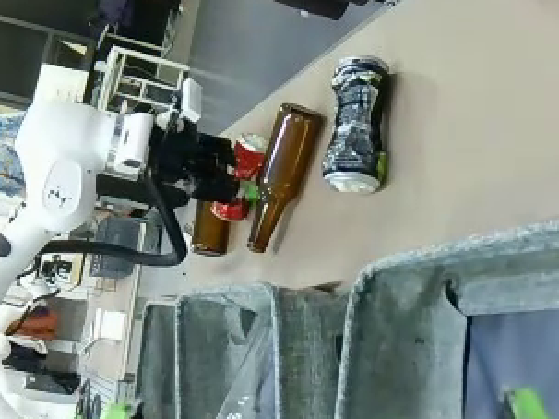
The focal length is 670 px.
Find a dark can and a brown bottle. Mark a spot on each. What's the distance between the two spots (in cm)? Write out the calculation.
Dark can: at (355, 159), depth ≈ 62.8 cm
Brown bottle: at (297, 124), depth ≈ 80.3 cm
Gap in the image plane ≈ 8.2 cm
Depth gap = 80.3 - 62.8 = 17.5 cm
Distance = √(gap in the image plane² + depth gap²) = √(8.2² + 17.5²) = 19.3 cm
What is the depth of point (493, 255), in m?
0.383
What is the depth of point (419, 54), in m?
0.636
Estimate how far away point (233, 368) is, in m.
0.827
